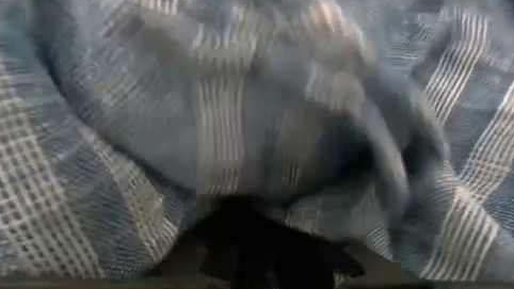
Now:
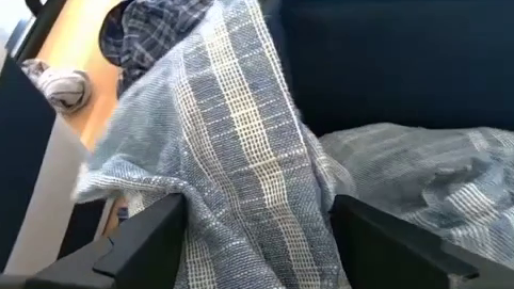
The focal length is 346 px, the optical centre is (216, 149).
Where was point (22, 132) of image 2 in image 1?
out of view
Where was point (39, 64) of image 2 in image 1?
out of view
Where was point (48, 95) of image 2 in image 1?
out of view
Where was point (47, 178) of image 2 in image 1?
out of view
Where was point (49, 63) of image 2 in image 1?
out of view
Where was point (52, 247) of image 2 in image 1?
out of view
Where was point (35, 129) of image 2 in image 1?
out of view
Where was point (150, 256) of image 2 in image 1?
on the gripper
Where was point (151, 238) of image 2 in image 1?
on the gripper
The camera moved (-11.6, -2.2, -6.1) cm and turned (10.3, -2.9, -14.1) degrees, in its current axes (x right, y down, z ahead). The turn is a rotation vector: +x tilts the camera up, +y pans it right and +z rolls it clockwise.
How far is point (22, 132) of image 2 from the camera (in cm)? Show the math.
Match in image 1: out of view, so can't triangulate
Estimated depth ~ 23.5 cm
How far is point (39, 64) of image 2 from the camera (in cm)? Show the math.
Match in image 1: out of view, so can't triangulate
Estimated depth ~ 48.6 cm
